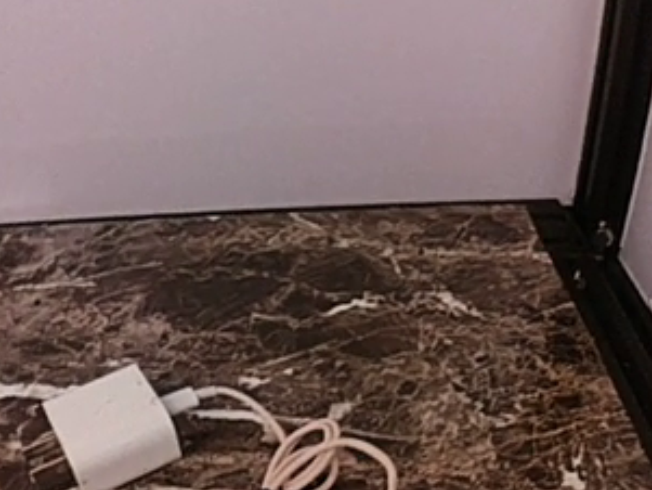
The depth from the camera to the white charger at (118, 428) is 26.3 centimetres.
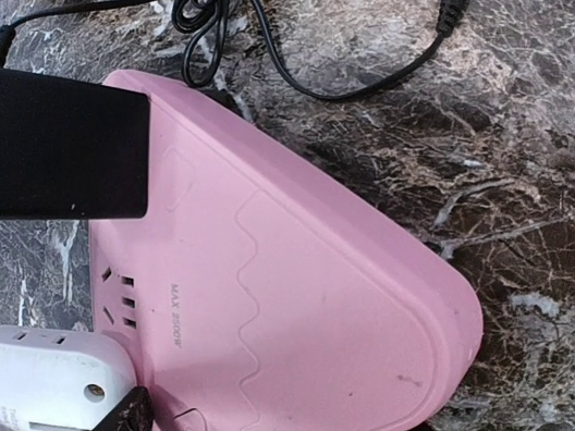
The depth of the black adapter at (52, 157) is 7.3 centimetres.
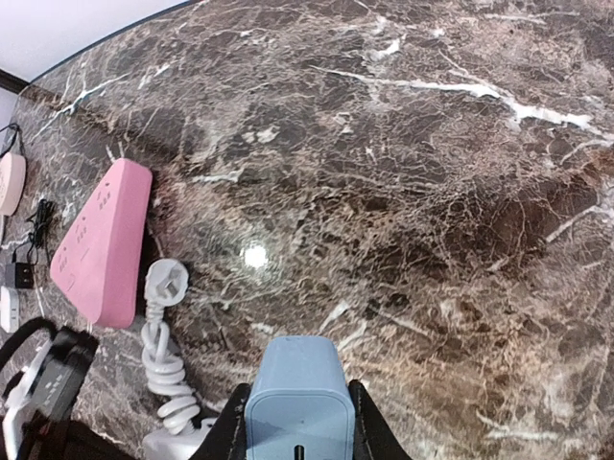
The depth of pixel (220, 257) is 22.4 centimetres.
